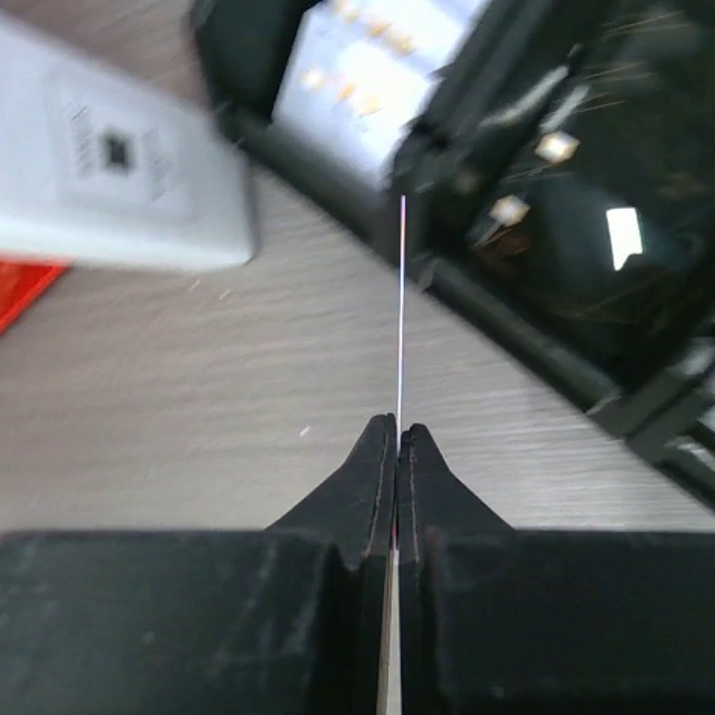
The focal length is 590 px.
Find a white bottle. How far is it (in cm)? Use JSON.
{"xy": [59, 159], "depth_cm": 20.8}
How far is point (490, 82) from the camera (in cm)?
19.8
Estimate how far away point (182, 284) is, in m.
0.344
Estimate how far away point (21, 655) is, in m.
0.030
